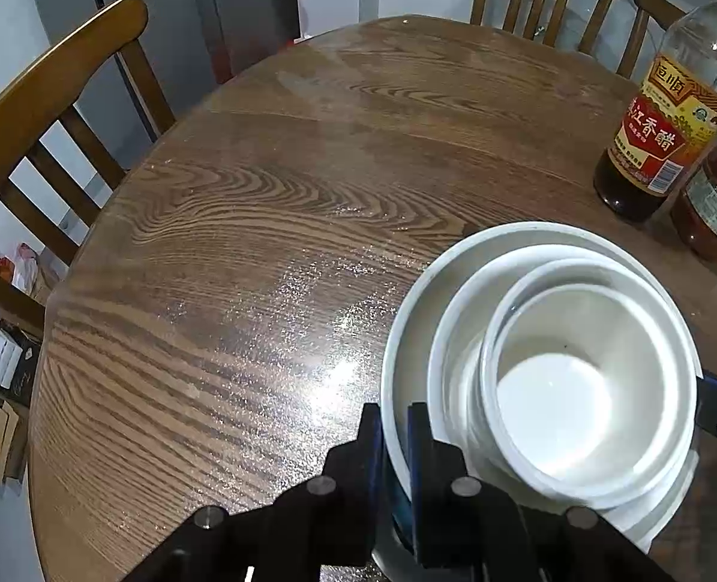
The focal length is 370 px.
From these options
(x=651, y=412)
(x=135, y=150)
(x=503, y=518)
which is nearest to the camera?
(x=503, y=518)

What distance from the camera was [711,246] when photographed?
19.5cm

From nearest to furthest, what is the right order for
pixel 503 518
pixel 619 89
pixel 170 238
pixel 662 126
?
pixel 503 518 → pixel 662 126 → pixel 170 238 → pixel 619 89

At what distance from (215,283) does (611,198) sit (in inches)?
11.39

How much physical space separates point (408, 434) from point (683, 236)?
0.299m

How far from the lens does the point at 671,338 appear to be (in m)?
0.106

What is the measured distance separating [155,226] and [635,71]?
1.277 m

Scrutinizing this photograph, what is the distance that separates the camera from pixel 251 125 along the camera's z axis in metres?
0.294

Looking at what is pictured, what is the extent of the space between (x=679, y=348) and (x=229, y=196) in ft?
0.920

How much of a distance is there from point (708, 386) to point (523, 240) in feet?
0.330

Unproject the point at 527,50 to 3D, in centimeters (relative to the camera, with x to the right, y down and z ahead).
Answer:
(21.2, -33.4, 38.2)

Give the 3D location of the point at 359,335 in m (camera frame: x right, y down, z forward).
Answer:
(0.001, 0.024, 0.195)

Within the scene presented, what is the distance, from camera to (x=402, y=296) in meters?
0.205

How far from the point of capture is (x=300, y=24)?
1073 mm

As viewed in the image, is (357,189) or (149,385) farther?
(357,189)

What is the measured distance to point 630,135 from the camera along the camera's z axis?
7.37 inches

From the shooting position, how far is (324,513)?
0.070 meters

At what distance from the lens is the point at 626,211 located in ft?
0.739

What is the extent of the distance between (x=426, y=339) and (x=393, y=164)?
17.5 centimetres

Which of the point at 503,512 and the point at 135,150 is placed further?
the point at 135,150

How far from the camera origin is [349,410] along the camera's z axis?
0.577ft

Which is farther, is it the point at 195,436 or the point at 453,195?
the point at 453,195

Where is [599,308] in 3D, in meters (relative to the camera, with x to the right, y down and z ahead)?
(0.094, 0.005, 0.122)
